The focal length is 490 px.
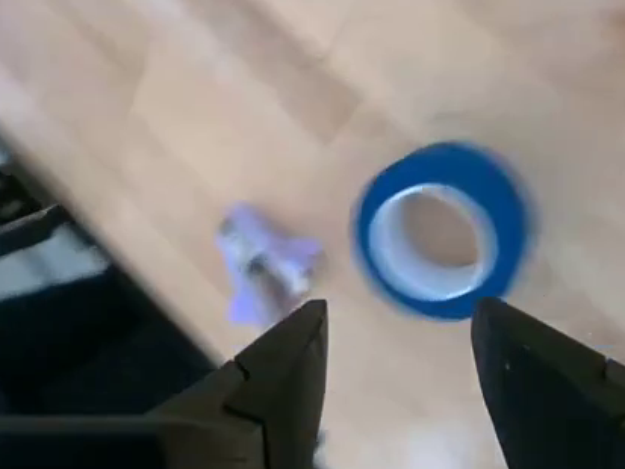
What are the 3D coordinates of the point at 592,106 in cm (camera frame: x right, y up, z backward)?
(9.0, 4.1, -15.0)

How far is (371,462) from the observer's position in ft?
0.883

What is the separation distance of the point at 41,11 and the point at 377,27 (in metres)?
0.214

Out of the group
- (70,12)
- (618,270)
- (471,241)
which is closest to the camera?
(618,270)

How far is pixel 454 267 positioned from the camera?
19.8 centimetres

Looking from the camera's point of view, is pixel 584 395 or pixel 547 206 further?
pixel 547 206

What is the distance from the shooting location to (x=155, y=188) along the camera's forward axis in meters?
0.289

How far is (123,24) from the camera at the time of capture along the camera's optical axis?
25.6 cm

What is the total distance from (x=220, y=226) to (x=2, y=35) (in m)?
0.193

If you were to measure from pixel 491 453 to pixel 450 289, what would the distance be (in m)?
0.100

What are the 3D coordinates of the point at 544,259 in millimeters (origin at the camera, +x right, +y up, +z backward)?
(86, -9, -176)

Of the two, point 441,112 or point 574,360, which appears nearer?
point 574,360

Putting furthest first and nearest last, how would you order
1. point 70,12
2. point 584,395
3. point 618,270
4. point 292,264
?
1. point 70,12
2. point 292,264
3. point 618,270
4. point 584,395

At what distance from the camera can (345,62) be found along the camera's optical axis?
0.636ft

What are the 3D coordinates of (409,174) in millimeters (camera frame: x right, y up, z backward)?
(34, 21, -168)

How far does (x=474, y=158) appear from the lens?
0.164 meters

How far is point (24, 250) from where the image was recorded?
314 mm

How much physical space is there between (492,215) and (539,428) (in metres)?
0.093

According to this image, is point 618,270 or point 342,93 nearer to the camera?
point 618,270

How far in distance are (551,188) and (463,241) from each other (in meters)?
0.040

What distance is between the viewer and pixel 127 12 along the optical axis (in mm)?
251

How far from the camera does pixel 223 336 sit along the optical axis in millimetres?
303

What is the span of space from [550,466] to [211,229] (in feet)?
0.742
